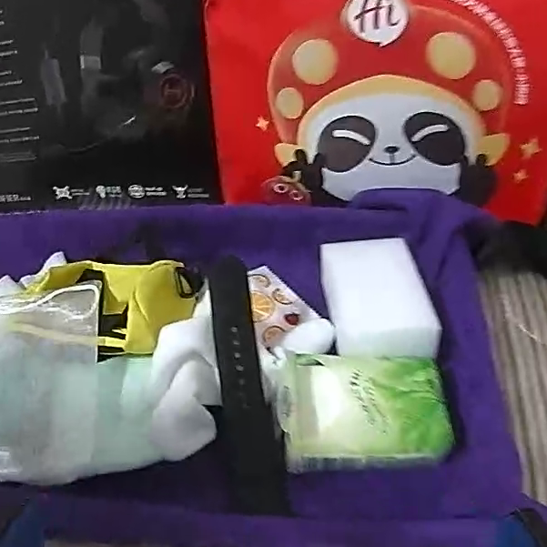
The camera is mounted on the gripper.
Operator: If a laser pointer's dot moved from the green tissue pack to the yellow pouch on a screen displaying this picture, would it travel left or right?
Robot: left
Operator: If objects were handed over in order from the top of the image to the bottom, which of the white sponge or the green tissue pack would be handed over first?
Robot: the white sponge
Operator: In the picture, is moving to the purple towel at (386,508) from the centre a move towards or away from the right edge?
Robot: towards
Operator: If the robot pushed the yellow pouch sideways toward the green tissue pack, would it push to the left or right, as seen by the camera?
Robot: right
